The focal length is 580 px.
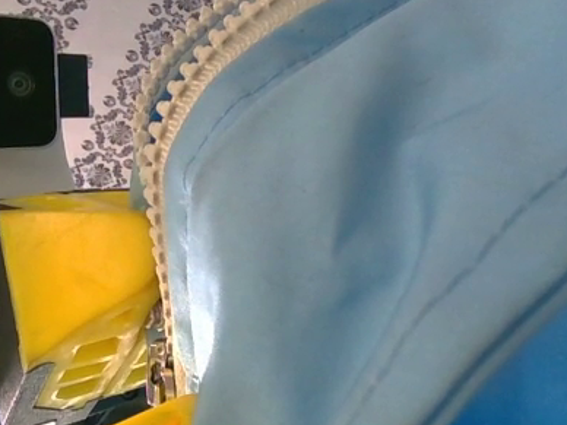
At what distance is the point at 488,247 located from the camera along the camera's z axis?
0.223 feet

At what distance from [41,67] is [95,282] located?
0.333 feet

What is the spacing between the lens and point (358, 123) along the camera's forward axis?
0.082 m

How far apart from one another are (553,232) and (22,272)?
9.6 centimetres

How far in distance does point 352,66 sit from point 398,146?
14 millimetres

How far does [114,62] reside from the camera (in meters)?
0.651

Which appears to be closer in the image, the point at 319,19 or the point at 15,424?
the point at 319,19

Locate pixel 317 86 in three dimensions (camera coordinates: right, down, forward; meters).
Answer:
(0.005, -0.018, 0.085)

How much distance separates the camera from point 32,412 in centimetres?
13.4

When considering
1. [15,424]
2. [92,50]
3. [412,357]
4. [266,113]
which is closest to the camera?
[412,357]

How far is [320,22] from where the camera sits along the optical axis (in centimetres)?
8.9

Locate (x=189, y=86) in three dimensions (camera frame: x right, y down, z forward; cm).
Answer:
(-1.6, -2.1, 9.6)

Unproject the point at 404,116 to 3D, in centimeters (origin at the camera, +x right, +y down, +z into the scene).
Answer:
(1.6, -1.3, 8.2)

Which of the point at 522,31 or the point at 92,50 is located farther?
the point at 92,50

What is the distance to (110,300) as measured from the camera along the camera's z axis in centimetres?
11.1

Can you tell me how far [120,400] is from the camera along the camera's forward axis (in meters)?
0.168

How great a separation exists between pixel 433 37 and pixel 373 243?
3.1 centimetres

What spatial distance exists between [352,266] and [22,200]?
0.329 feet

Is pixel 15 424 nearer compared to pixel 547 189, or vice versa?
pixel 547 189

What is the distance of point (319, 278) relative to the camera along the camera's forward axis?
7.8 centimetres

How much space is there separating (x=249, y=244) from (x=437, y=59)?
37 millimetres

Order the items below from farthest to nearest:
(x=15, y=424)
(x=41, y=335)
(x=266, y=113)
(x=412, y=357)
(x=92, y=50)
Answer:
(x=92, y=50)
(x=15, y=424)
(x=41, y=335)
(x=266, y=113)
(x=412, y=357)

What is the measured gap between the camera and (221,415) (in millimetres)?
76
